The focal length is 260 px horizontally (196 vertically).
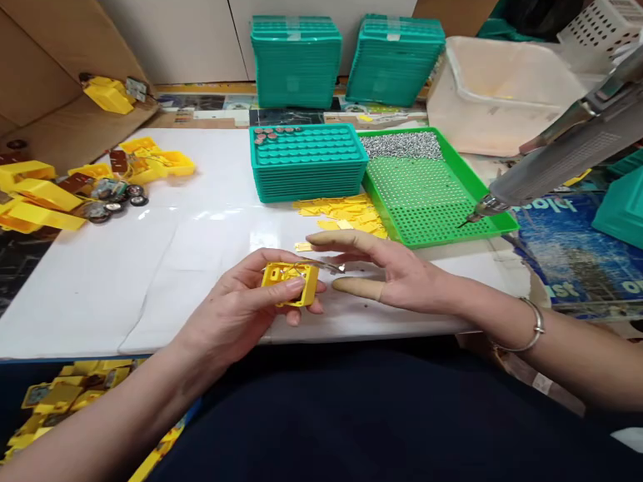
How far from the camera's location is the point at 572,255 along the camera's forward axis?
1.089 ft

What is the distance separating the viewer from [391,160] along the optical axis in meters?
0.379

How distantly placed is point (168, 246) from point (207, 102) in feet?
1.207

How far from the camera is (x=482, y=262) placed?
321 millimetres

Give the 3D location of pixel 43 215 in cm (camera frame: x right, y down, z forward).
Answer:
(-30.0, -3.7, 28.4)

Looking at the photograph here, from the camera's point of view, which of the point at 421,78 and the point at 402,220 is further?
the point at 421,78

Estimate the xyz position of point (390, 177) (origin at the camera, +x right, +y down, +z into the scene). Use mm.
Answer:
(99, -122, 365)

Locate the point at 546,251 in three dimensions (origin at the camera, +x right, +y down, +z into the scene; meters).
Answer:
(0.284, 0.016, 0.331)

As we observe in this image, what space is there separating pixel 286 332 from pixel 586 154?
0.969ft

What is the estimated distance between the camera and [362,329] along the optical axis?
0.921ft

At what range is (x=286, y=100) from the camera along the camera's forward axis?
425 millimetres

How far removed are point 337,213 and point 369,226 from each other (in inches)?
1.77

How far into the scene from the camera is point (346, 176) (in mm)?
318

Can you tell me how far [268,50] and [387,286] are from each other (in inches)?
17.57

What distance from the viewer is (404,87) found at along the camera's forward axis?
1.390 ft

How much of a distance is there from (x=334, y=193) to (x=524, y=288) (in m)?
0.269

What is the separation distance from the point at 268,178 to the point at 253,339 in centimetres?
21.7

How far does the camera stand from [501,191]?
0.204 m

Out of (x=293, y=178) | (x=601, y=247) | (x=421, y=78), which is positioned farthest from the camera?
(x=421, y=78)

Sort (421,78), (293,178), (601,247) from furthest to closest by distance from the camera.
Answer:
(421,78), (601,247), (293,178)

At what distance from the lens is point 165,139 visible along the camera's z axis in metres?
0.401

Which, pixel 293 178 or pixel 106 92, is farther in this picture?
pixel 106 92
